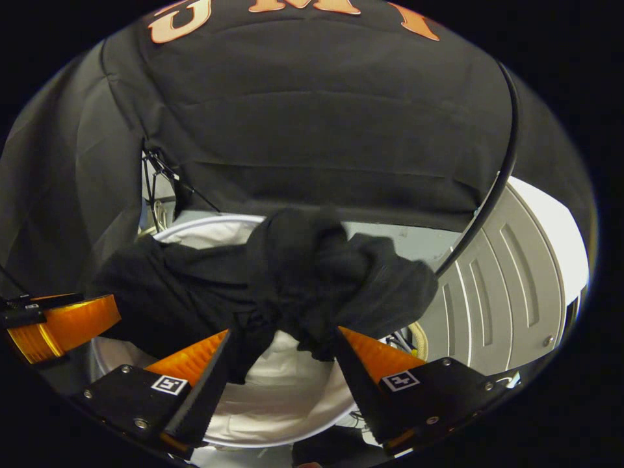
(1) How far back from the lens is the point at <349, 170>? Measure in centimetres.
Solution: The depth is 89.4 centimetres.
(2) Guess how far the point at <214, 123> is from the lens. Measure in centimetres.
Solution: 67.9 centimetres, roughly.
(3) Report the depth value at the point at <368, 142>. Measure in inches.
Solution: It's about 30.2 inches away.
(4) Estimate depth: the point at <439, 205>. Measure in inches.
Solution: The camera is 40.5 inches from the point at <439, 205>.
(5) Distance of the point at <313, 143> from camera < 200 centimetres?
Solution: Yes
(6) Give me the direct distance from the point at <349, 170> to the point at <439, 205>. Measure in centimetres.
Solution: It comes to 59.8 centimetres.
